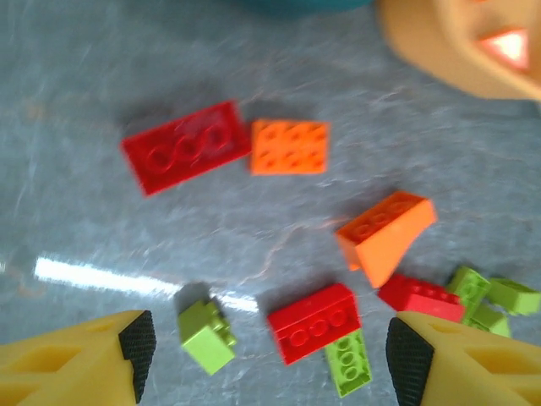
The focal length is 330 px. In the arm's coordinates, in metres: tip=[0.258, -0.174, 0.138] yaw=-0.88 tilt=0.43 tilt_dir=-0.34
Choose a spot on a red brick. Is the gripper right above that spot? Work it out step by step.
Red brick: pixel (314, 321)
Spot straight below the gripper: (197, 216)
Gap right in the image ≈ 0.072 m
Gap up in the image ≈ -0.079 m
Image right, in the arm's axes = (cos(yaw), sin(yaw)) = (cos(-0.88), sin(-0.88)) = (0.637, -0.771)
Image up, in the arm's axes = (-sin(yaw), cos(yaw)) = (0.771, 0.637)
Move = gap right * image right + gap up * image up = 0.072 * (0.637, -0.771) + (-0.079) * (0.771, 0.637) = (-0.015, -0.106) m
New position = tip + move = (0.258, -0.174) + (-0.015, -0.106) = (0.243, -0.280) m
Length of the move = sqrt((-0.015)^2 + (-0.106)^2) = 0.107 m
Lined up (within 0.02 m)? 0.107 >= 0.02, so no
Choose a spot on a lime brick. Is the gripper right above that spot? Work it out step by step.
Lime brick: pixel (348, 364)
Spot straight below the gripper: (197, 216)
Gap right in the image ≈ 0.109 m
Gap up in the image ≈ -0.134 m
Image right, in the arm's axes = (cos(yaw), sin(yaw)) = (cos(-0.88), sin(-0.88)) = (0.637, -0.771)
Image up, in the arm's axes = (-sin(yaw), cos(yaw)) = (0.771, 0.637)
Move = gap right * image right + gap up * image up = 0.109 * (0.637, -0.771) + (-0.134) * (0.771, 0.637) = (-0.034, -0.169) m
New position = tip + move = (0.258, -0.174) + (-0.034, -0.169) = (0.224, -0.343) m
Length of the move = sqrt((-0.034)^2 + (-0.169)^2) = 0.172 m
Lined up (within 0.02 m)? 0.172 >= 0.02, so no
